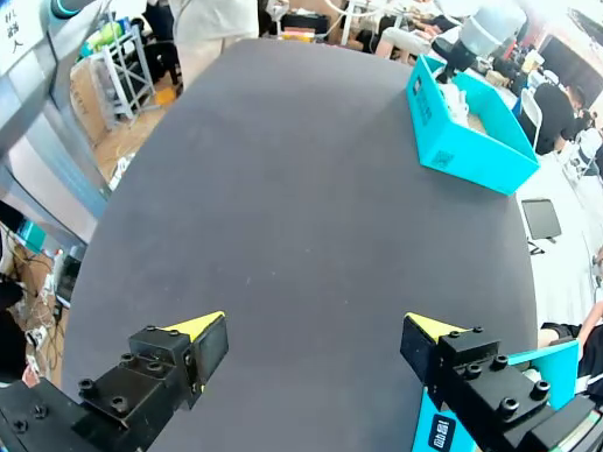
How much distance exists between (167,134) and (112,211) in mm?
219

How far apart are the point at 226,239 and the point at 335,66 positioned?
2.145 feet

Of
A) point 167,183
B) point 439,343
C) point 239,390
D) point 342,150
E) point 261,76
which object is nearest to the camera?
point 439,343

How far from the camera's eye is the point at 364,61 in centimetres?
72.4

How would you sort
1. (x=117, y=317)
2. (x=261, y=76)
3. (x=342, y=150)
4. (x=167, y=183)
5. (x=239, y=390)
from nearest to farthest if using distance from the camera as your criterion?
(x=239, y=390), (x=117, y=317), (x=167, y=183), (x=342, y=150), (x=261, y=76)

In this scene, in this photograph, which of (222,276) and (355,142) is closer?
(222,276)

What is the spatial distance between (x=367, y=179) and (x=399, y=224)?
0.350 ft

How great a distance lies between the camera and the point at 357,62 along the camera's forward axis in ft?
2.332

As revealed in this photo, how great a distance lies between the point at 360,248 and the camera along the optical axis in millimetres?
393

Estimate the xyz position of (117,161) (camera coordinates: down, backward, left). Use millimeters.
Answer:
(-475, -1390, 1365)

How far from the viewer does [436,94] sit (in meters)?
0.426

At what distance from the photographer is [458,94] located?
0.479m

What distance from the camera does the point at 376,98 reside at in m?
0.601

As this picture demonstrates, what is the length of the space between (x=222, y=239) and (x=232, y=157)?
0.175 m

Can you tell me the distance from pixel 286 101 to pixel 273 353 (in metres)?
0.548

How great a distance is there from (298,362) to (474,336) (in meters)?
0.291

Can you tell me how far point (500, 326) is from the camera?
33.2cm

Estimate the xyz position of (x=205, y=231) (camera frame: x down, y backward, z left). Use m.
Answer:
(0.008, -0.388, 0.160)

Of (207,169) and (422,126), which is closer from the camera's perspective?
(207,169)

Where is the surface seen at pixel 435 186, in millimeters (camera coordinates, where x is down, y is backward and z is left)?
(-85, -468, -287)

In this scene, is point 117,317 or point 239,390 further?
point 117,317

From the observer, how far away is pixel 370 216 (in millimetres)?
423

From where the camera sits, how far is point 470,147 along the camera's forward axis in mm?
402
